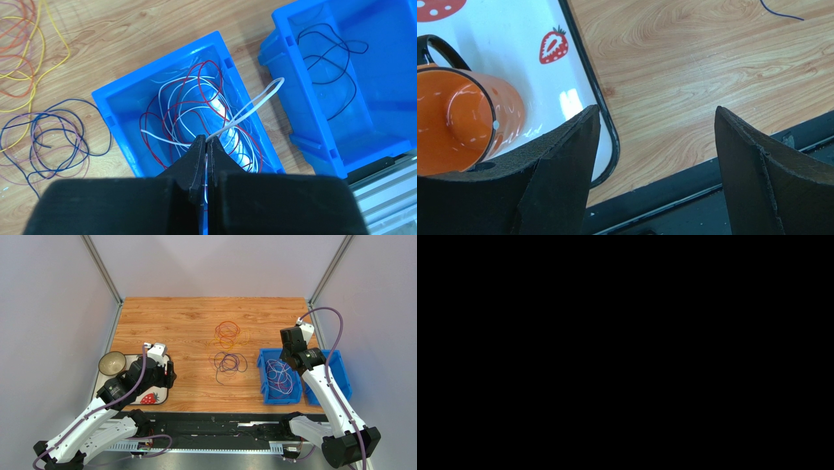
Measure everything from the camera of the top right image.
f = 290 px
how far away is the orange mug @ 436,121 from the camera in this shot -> 28.0 cm
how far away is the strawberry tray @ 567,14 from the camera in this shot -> 31.6 cm
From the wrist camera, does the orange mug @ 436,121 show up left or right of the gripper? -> Left
